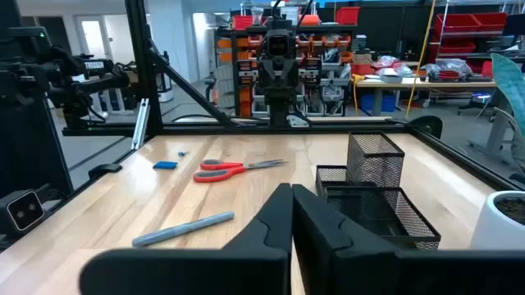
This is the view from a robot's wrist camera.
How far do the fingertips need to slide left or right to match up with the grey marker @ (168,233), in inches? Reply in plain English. The side offset from the fingertips to the grey marker @ (168,233) works out to 5.4 in to the left.
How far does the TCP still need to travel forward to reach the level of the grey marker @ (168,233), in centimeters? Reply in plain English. The axial distance from the jaws to the grey marker @ (168,233) is 19.1 cm.
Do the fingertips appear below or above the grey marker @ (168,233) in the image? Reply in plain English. The fingertips appear above the grey marker @ (168,233) in the image.
